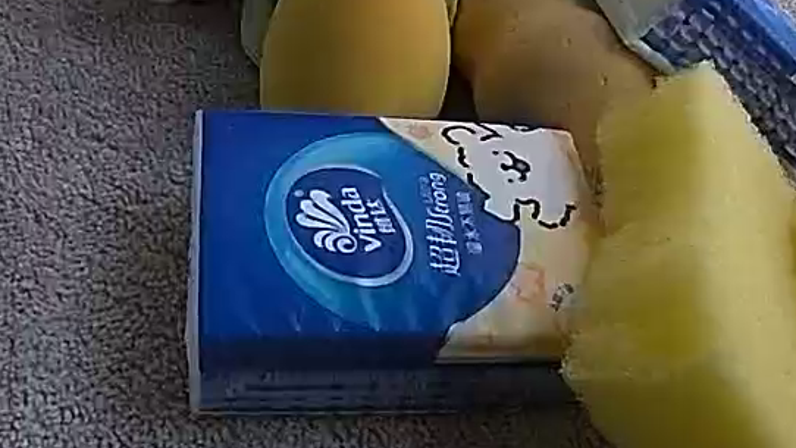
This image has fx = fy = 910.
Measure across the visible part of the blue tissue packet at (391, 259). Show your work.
Physical size ≈ 5.6 cm
Edge pixels: (385, 409), (397, 119)
Apparent size = √((397 − 385)² + (409 − 119)²) = 290 px
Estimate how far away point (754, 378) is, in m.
0.130
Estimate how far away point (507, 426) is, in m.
0.165
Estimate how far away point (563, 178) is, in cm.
17.0
